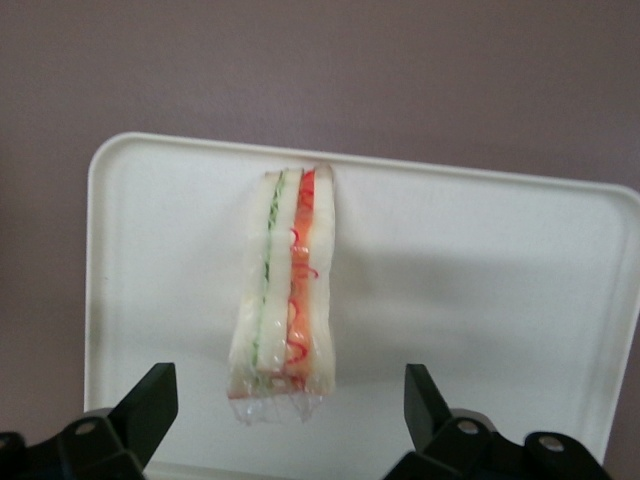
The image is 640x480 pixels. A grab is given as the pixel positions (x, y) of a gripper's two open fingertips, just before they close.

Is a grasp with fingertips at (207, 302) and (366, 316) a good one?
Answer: Yes

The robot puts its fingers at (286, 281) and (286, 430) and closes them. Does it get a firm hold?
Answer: No

